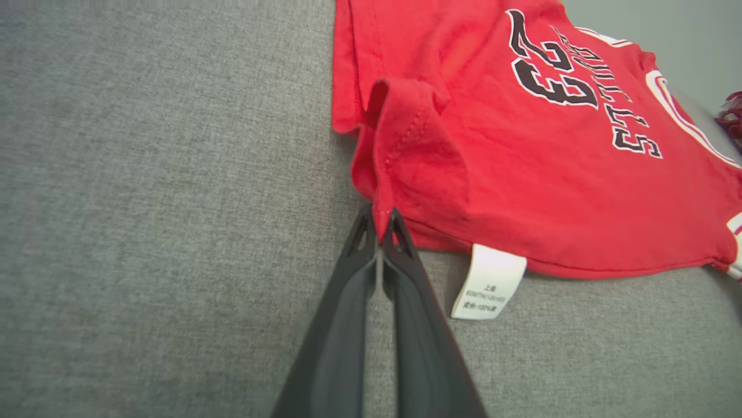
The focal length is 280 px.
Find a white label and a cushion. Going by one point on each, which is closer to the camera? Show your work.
White label: at (489, 281), depth ≈ 11.5 cm
Cushion: at (145, 203), depth ≈ 9.5 cm
Depths: 9.5 < 11.5
Answer: cushion
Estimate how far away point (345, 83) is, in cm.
14.4
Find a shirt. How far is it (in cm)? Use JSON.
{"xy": [522, 192], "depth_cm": 15.3}
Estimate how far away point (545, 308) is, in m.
0.130
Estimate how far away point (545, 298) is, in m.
0.132
